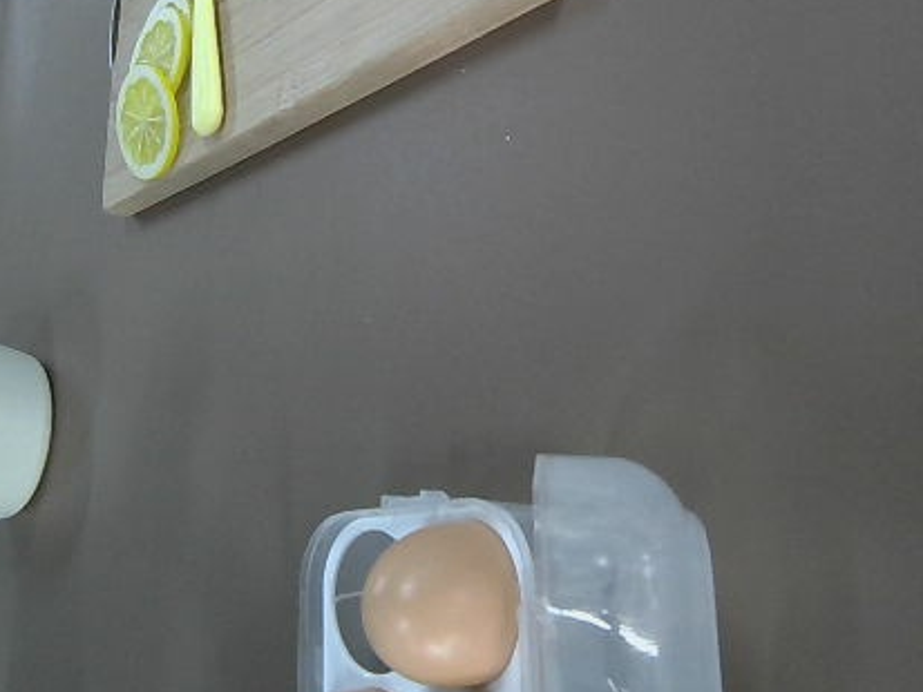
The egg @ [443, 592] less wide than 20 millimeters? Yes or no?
No
